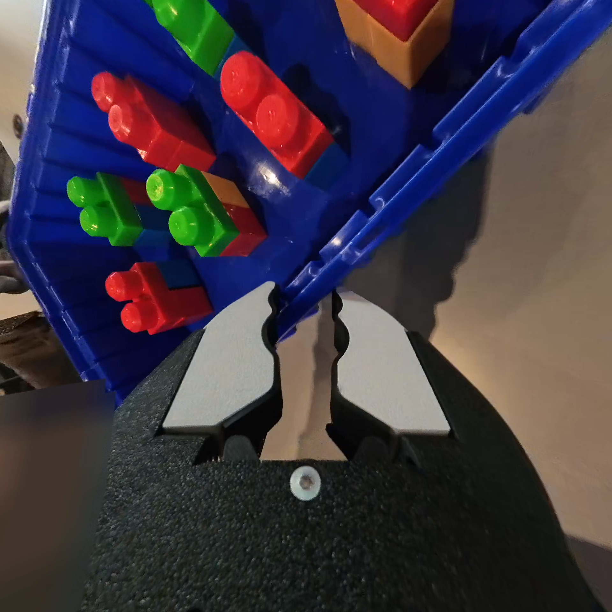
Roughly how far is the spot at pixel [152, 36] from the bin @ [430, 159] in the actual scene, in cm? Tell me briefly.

About 24.8cm apart.

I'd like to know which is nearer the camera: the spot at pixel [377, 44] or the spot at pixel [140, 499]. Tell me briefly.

Going with the spot at pixel [140, 499].

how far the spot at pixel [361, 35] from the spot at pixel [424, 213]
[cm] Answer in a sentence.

It's about 11.3cm.

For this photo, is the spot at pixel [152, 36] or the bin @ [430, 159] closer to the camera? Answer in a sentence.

The nearer one is the bin @ [430, 159].

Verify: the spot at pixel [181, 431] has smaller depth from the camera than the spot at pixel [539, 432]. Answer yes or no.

Yes

